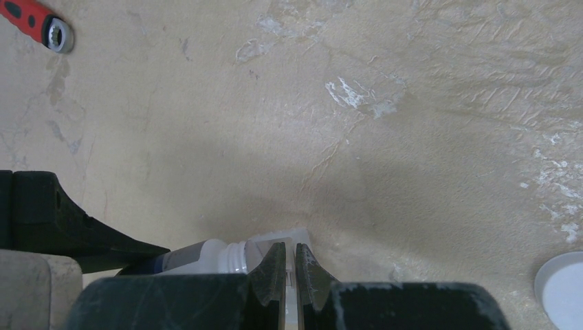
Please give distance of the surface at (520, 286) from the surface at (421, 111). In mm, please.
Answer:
It's about 102 millimeters.
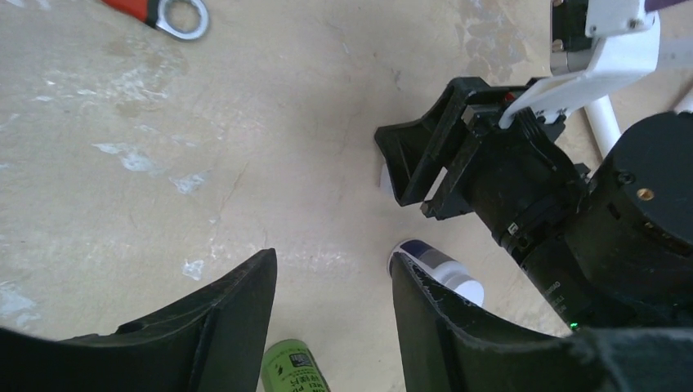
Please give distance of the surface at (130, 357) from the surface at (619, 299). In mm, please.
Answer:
It's about 168 millimeters.
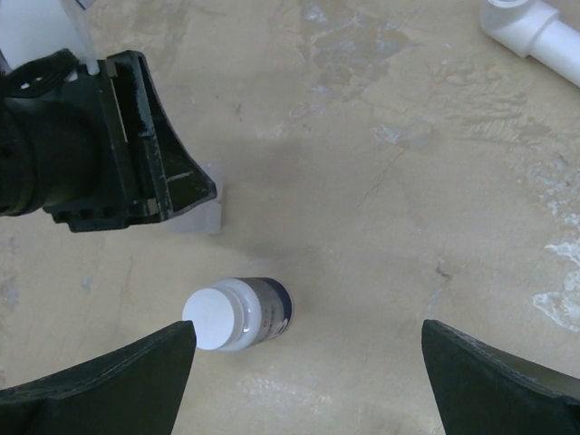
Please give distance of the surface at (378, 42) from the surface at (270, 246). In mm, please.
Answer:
It's about 194 millimeters.
